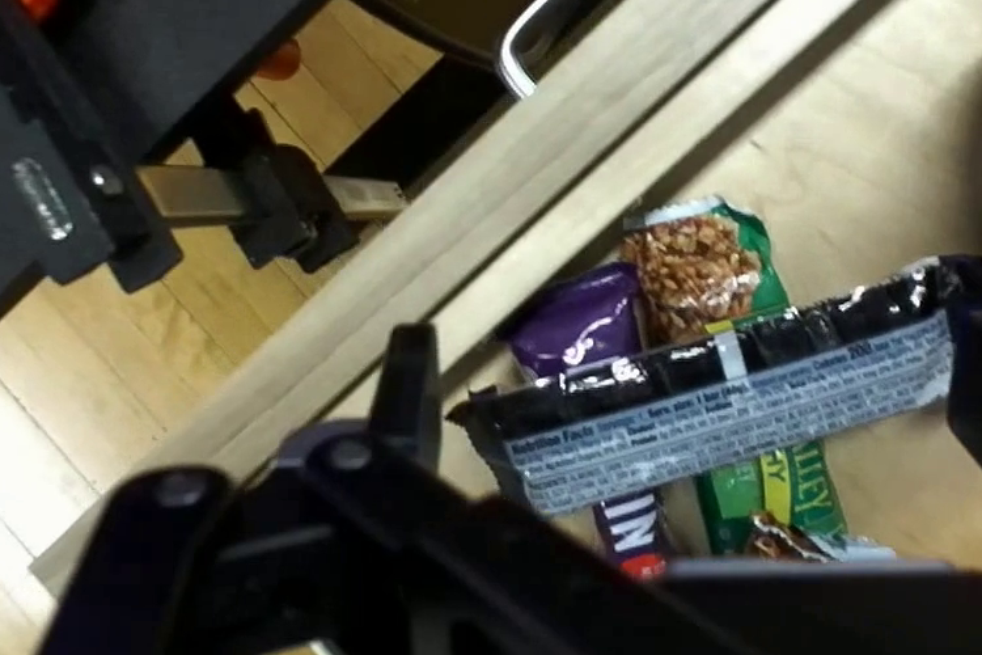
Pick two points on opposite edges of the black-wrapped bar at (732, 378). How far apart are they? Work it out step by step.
True size ≈ 3.7 cm
Endpoints: (719, 335), (756, 458)
Size in pixels = √((756 - 719)² + (458 - 335)²) = 128 px
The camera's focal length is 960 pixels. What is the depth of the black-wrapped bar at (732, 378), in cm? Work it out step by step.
Distance from the camera = focal length × true size / size in pixels = 960 × 3.7 / 128 = 27.8 cm
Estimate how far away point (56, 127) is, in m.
0.208
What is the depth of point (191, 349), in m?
1.084
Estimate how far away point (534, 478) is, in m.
0.273
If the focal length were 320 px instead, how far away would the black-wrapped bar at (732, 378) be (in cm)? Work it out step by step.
Distance from the camera = focal length × true size / size in pixels = 320 × 3.7 / 128 = 9.2 cm
